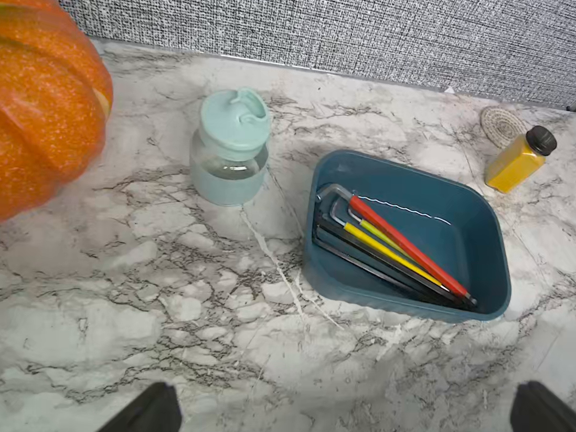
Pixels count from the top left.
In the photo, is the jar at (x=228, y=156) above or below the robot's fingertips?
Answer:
Above.
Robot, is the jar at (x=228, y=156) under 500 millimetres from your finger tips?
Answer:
Yep.
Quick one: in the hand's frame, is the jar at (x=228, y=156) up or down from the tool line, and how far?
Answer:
29 millimetres down.
